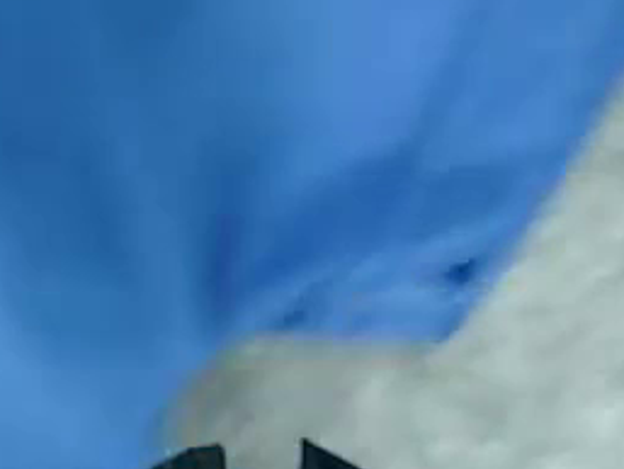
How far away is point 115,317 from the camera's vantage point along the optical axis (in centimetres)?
17.2

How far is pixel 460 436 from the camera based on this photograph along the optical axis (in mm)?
179

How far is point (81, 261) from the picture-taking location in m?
0.170

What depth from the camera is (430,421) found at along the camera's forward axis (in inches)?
7.00

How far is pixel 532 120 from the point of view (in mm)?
161

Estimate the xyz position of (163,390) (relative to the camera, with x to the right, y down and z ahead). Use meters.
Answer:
(-0.024, 0.025, 0.176)

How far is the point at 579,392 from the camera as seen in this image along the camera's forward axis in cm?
17.6

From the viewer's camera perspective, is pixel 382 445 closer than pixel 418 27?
No

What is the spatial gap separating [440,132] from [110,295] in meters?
0.057

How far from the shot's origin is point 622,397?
17.6 cm

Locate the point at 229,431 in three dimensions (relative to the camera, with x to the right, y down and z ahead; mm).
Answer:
(-14, 32, 179)

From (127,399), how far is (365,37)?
0.227 feet

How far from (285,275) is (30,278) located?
0.040 metres

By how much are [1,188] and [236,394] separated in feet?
0.162

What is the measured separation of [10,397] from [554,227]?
9.1 cm

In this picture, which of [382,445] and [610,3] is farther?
[382,445]

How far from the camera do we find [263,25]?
0.158 metres

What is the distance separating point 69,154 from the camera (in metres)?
0.165

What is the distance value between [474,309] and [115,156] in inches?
2.37

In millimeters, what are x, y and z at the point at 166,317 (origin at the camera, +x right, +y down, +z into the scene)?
(-23, 13, 172)
